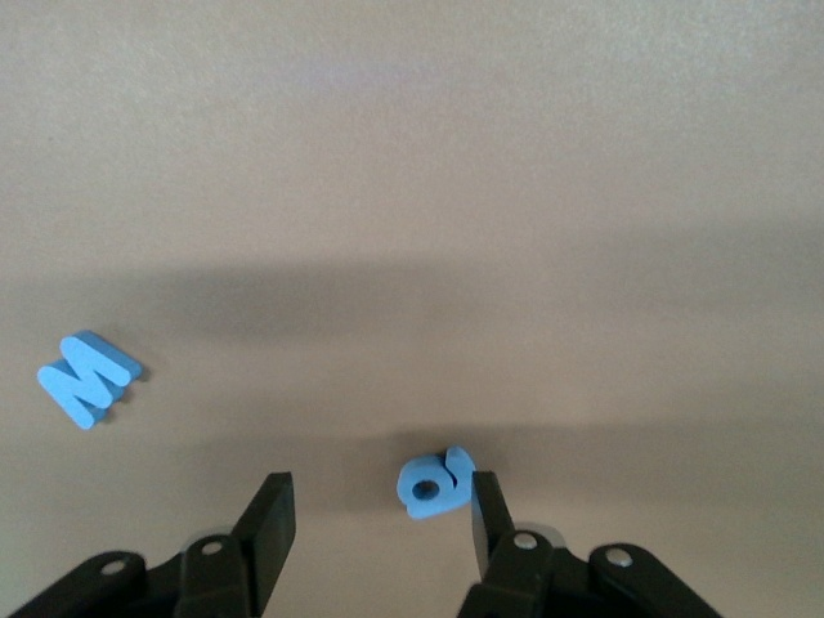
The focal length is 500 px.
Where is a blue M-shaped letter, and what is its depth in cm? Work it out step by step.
Location: (90, 380)
Edge pixels: (63, 355), (115, 400)
Apparent size = √((115 - 63)² + (400 - 355)²) = 69 px
Actual size ≈ 2.9 cm
Distance from the camera = focal length × actual size / apparent size = 500 × 2.9 / 69 = 21.0 cm
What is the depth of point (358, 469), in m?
0.22
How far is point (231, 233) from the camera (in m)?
0.19
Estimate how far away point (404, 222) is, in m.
0.18
